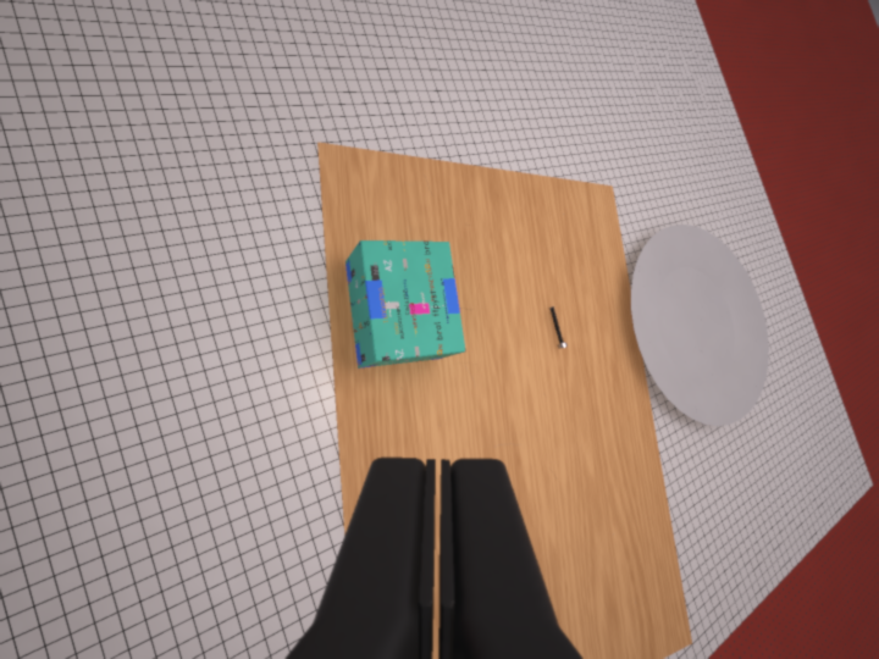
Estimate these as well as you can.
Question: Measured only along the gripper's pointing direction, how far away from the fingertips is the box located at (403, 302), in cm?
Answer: About 24.9 centimetres along the axis.

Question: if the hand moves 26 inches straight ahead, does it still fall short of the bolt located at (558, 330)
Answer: no

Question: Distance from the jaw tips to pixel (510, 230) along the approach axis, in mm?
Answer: Around 389 millimetres forward.

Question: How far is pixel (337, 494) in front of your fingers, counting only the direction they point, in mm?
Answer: 209 millimetres or so.

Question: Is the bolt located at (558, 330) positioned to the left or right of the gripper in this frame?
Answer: Right, judging by the image.

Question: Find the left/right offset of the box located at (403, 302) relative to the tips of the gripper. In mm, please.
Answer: Best guess: 28 millimetres left.

